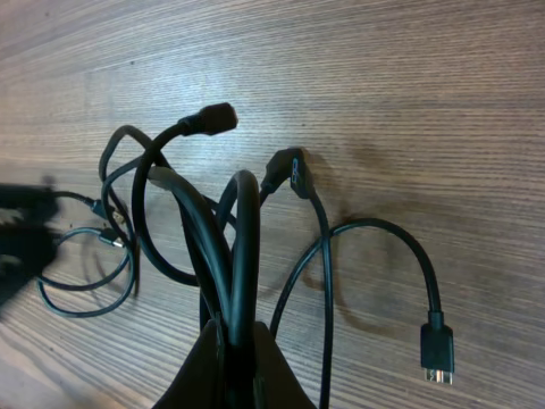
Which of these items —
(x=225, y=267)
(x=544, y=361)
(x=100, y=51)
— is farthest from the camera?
(x=100, y=51)

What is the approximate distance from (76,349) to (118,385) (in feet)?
0.24

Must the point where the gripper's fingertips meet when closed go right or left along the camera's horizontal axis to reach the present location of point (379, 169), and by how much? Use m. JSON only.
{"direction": "right", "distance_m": 0.078}

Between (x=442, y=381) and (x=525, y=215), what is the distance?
0.357ft

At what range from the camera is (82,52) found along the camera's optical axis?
0.37 metres

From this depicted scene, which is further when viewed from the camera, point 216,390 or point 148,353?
point 148,353

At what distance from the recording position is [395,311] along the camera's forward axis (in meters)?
0.25

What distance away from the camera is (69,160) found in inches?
15.12

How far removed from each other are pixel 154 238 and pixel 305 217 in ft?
0.49

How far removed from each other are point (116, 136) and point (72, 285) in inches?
7.00

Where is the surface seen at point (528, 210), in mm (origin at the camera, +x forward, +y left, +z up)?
(214, -139, -3)

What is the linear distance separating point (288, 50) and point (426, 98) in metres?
0.10

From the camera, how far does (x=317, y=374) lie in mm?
271

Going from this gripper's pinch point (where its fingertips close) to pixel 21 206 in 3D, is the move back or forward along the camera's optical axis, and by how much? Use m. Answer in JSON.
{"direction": "forward", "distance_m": 0.070}

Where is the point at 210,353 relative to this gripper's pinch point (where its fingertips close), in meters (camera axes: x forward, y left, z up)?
(-0.022, 0.003, 0.005)

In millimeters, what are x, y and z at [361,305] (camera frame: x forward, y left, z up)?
(255, -59, -68)

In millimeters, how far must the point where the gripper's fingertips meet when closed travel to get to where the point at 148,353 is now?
295

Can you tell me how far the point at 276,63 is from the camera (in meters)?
0.27

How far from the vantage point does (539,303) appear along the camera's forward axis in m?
0.21

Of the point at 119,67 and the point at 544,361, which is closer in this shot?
the point at 544,361

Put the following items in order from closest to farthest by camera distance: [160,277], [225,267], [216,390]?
[216,390] < [225,267] < [160,277]

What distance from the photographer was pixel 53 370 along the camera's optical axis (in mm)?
415

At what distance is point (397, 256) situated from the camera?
244 mm

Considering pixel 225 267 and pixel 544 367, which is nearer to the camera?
pixel 225 267

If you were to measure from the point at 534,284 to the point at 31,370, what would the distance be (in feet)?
1.74

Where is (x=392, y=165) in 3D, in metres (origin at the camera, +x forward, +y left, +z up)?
(0.242, -0.076, 0.025)

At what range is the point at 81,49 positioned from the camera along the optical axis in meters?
0.37
